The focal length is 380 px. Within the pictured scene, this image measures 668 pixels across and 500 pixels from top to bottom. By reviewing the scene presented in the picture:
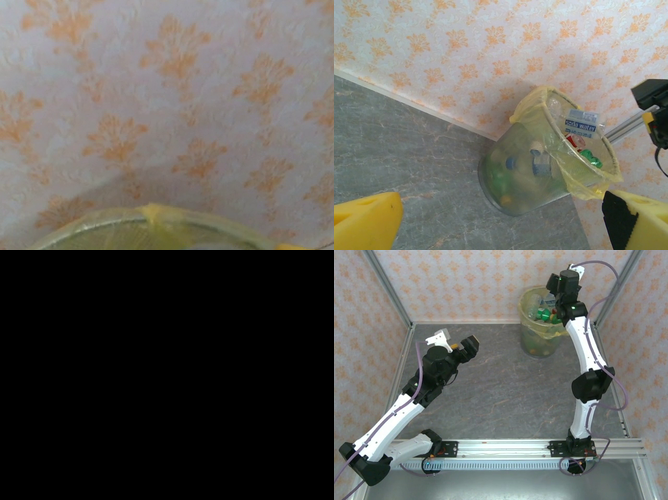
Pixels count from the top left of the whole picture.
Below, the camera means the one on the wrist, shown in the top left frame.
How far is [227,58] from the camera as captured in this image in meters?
0.32

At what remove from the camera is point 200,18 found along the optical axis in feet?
0.95

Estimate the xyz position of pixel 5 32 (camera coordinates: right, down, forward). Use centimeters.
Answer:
(-11.0, -6.4, 24.4)

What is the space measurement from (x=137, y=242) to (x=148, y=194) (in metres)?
0.12

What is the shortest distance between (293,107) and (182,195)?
0.14 m

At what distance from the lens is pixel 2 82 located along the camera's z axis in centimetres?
26.3

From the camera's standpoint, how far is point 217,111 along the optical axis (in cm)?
34.8

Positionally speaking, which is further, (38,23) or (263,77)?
(263,77)

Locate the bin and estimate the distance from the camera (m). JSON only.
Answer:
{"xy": [148, 216], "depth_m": 0.253}

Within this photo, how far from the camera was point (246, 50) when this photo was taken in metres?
0.32

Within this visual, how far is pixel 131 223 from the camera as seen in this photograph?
259 millimetres

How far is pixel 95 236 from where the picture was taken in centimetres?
26.3

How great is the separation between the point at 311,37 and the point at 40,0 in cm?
22.8

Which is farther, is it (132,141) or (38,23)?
(132,141)

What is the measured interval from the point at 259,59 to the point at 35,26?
18.8cm

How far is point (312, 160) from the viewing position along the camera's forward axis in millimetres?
432

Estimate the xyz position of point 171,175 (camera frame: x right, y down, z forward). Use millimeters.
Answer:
(3, 50, 374)

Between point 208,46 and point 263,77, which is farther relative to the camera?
point 263,77
